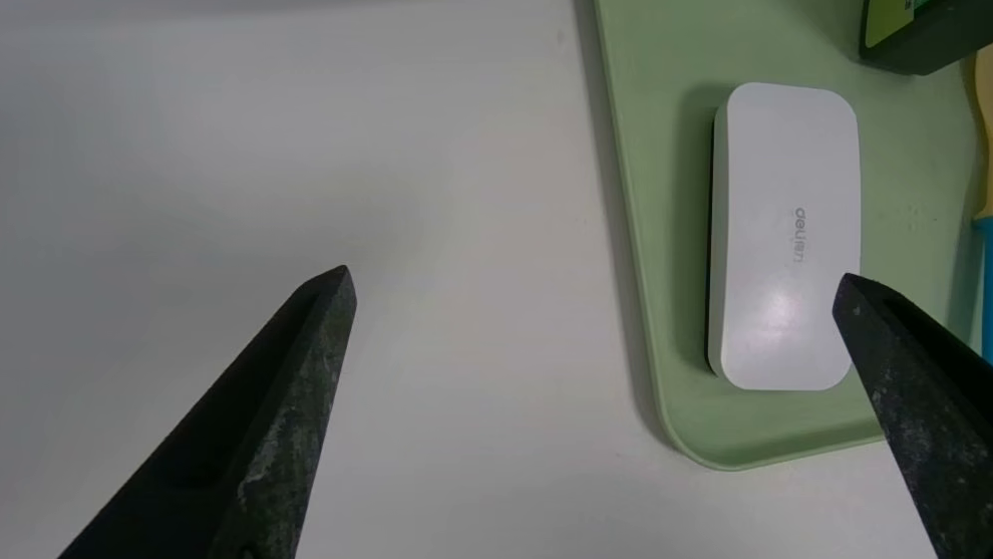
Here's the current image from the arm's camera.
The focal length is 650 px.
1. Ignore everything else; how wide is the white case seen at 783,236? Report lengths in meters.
0.063 meters
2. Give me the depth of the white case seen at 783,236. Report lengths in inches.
Roughly 10.4 inches.
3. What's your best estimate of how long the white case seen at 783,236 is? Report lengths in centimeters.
About 12.9 centimeters.
